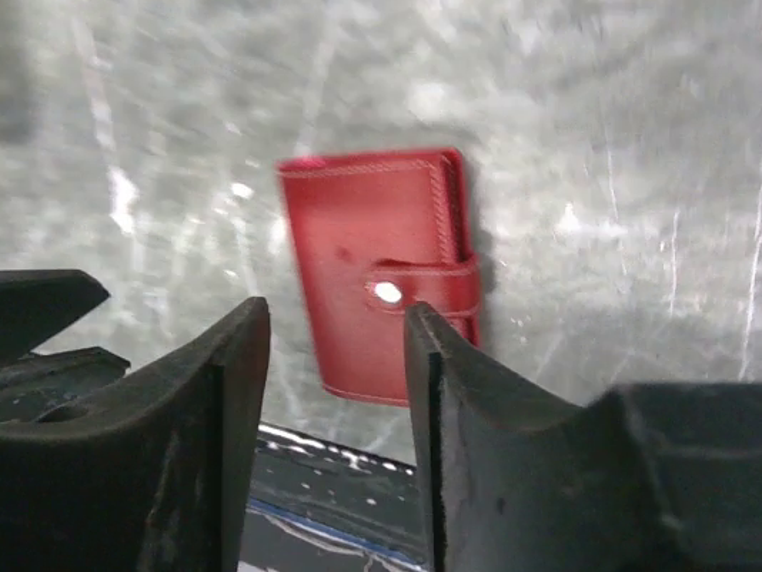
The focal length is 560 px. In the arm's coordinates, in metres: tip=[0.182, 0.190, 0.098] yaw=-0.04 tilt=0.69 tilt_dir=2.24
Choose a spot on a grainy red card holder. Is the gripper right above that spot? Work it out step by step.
Grainy red card holder: at (378, 218)
Spot straight below the gripper: (437, 230)
Offset right in the picture ≈ -0.024 m
Offset up in the picture ≈ 0.001 m
Picture right, in the arm's axes = (cos(yaw), sin(yaw)) = (cos(-0.04), sin(-0.04)) = (0.999, -0.040)
Picture up, in the arm's axes = (-sin(yaw), cos(yaw)) = (0.040, 0.999)
Move = offset right × picture right + offset up × picture up = -0.024 × (0.999, -0.040) + 0.001 × (0.040, 0.999) = (-0.024, 0.002) m
New position = tip + move = (0.182, 0.190) + (-0.024, 0.002) = (0.158, 0.192) m
Distance to move = √((-0.024)² + 0.002²) = 0.024 m
Lined up (within 0.02 m)? 0.024 ≥ 0.02, so no
